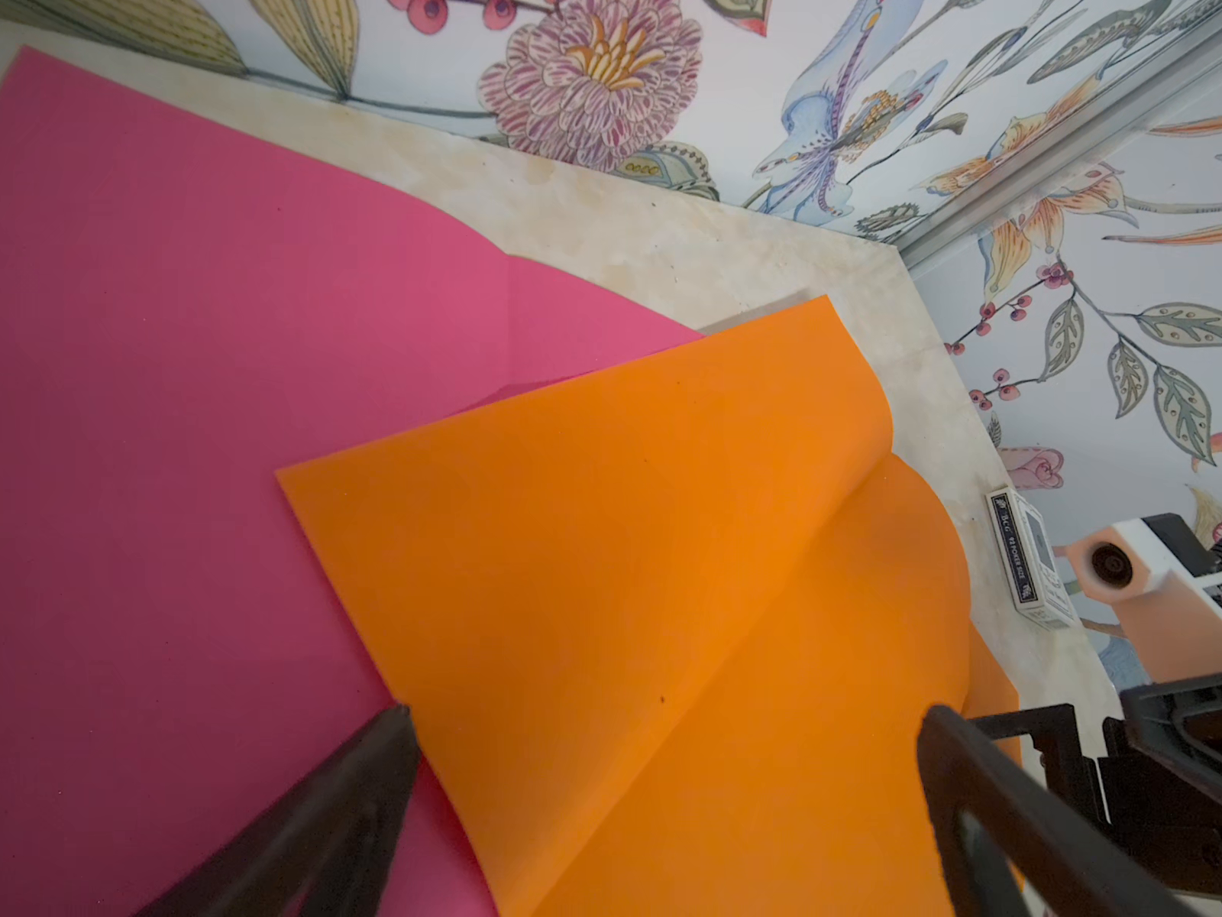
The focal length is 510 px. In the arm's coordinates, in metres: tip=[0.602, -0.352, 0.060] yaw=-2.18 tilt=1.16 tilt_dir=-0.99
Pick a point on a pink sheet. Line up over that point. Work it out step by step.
Pink sheet: at (214, 310)
Spot straight below the gripper: (565, 748)
Error right in the picture ≈ -0.093 m
Error up in the picture ≈ 0.073 m
Picture right, in the arm's axes = (cos(yaw), sin(yaw)) = (cos(-2.18), sin(-2.18)) = (-0.572, -0.820)
Picture up, in the arm's axes = (-sin(yaw), cos(yaw)) = (0.820, -0.572)
Move = error right × picture right + error up × picture up = -0.093 × (-0.572, -0.820) + 0.073 × (0.820, -0.572) = (0.113, 0.035) m
New position = tip + move = (0.602, -0.352) + (0.113, 0.035) = (0.715, -0.317) m
Distance to move = √(0.113² + 0.035²) = 0.118 m
Already lined up (within 0.02 m)? 0.118 ≥ 0.02, so no
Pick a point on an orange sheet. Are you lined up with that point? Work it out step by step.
Orange sheet: at (647, 568)
Spot straight below the gripper: (565, 748)
Error right in the picture ≈ 0.021 m
Error up in the picture ≈ 0.045 m
Picture right, in the arm's axes = (cos(yaw), sin(yaw)) = (cos(-2.18), sin(-2.18)) = (-0.572, -0.820)
Picture up, in the arm's axes = (-sin(yaw), cos(yaw)) = (0.820, -0.572)
Move = error right × picture right + error up × picture up = 0.021 × (-0.572, -0.820) + 0.045 × (0.820, -0.572) = (0.025, -0.043) m
New position = tip + move = (0.602, -0.352) + (0.025, -0.043) = (0.627, -0.395) m
Distance to move = √(0.025² + (-0.043)²) = 0.050 m
Lined up (within 0.02 m)? 0.050 ≥ 0.02, so no
